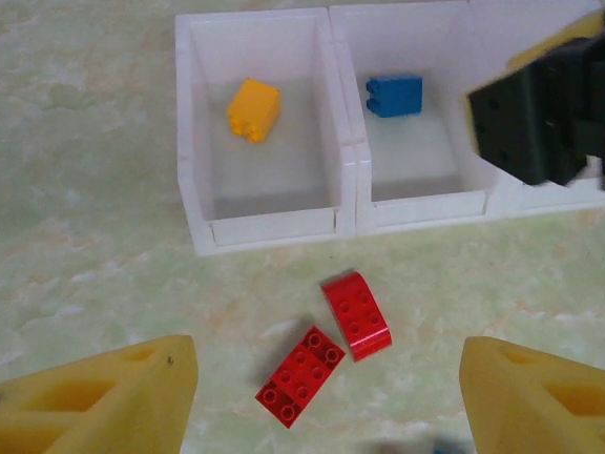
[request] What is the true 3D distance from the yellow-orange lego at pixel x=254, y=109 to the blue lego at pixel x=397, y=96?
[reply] 127 millimeters
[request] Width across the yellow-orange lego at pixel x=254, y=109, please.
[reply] 39 millimeters
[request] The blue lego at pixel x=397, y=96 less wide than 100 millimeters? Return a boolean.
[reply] true
